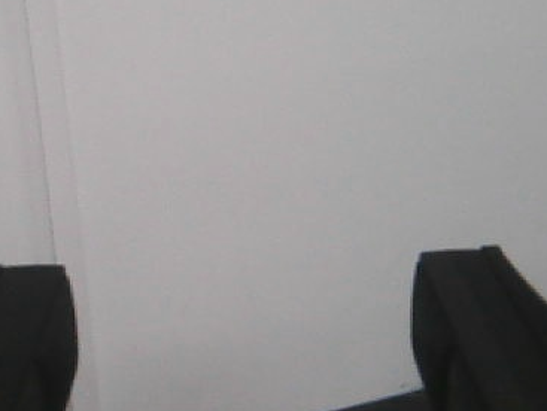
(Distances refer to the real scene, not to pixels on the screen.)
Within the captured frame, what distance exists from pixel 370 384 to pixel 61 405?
2.717 ft

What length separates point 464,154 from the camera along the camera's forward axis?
87.7cm

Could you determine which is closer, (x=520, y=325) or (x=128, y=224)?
(x=520, y=325)

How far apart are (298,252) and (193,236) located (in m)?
0.12

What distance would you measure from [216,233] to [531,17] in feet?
1.47

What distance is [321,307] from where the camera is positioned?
0.86 m

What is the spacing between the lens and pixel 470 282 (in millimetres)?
108

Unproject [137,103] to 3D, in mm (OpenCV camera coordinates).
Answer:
(-139, -104, 741)

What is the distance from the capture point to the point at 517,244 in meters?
0.93

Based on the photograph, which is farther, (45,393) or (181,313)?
(181,313)

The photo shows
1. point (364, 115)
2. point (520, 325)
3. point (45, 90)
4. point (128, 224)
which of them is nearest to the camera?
point (520, 325)

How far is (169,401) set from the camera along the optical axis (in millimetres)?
826

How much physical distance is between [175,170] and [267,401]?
0.29 m

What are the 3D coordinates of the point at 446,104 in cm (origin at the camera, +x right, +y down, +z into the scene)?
(20.1, -11.7, 85.6)

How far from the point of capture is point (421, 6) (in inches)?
32.22

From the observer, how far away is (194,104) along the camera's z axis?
761 millimetres

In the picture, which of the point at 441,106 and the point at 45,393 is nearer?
the point at 45,393

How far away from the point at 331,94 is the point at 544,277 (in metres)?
0.37

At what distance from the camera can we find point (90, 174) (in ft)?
2.44

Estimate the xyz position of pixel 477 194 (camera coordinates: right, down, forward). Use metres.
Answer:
(0.243, -0.015, 0.896)

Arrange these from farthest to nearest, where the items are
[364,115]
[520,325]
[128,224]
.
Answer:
[364,115]
[128,224]
[520,325]

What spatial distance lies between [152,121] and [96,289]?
0.18m

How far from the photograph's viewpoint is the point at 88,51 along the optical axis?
0.71 m
